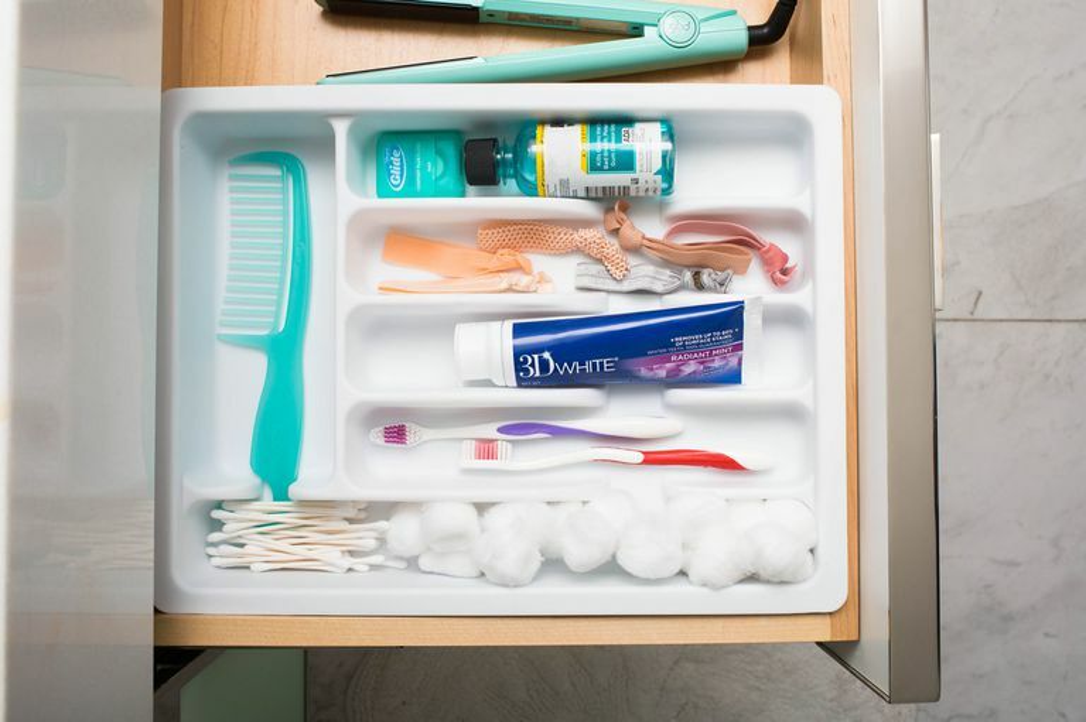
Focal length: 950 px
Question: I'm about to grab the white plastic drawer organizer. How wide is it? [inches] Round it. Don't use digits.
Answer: sixteen inches

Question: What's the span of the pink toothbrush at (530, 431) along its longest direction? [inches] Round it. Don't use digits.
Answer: seven inches

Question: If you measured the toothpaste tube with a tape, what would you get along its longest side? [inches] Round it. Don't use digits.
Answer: seven inches

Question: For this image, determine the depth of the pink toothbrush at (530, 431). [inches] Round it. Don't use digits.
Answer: twenty-three inches

